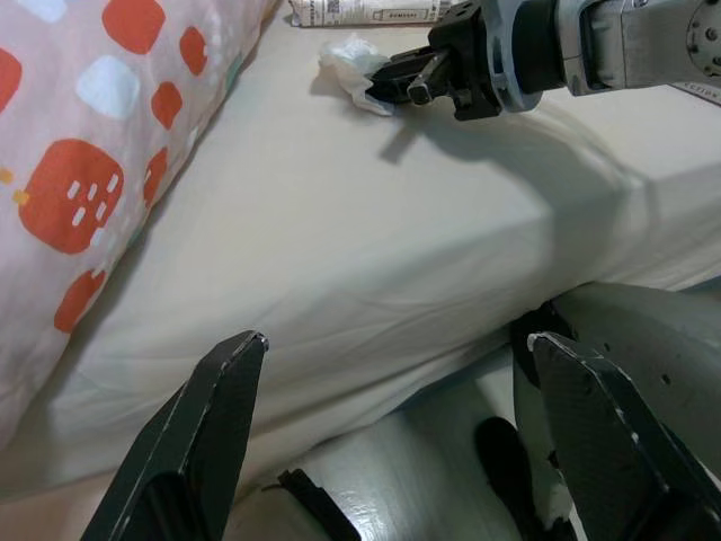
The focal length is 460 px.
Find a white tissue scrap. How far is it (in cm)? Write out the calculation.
Pixel: (354, 59)
Endpoints: (346, 90), (384, 56)
Apparent size = √((384 − 346)² + (90 − 56)²) = 51 px
Actual size ≈ 3.3 cm
Distance = focal length × actual size ÷ apparent size = 460 × 3.3 ÷ 51 = 29.8 cm
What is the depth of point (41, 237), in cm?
17.0
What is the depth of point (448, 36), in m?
0.248
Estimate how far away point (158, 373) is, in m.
0.227
